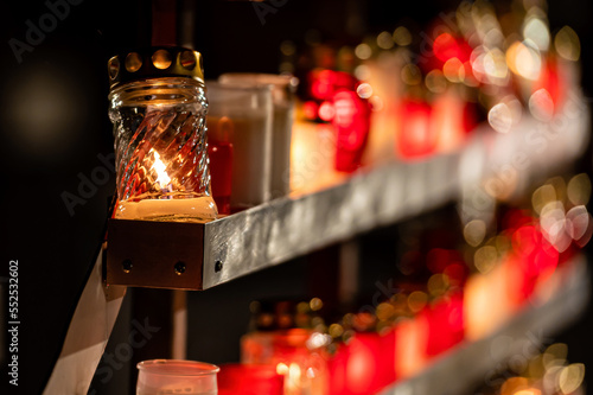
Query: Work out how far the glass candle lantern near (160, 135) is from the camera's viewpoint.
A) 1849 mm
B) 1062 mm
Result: B) 1062 mm
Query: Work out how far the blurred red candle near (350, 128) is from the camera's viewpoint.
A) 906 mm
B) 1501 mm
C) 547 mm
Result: B) 1501 mm
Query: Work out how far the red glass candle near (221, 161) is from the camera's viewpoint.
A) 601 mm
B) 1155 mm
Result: B) 1155 mm
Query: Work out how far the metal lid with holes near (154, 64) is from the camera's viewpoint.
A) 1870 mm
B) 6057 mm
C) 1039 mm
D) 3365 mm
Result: C) 1039 mm
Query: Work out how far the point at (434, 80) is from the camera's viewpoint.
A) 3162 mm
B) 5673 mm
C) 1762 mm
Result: C) 1762 mm
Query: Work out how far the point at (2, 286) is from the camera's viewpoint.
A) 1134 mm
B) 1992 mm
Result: A) 1134 mm
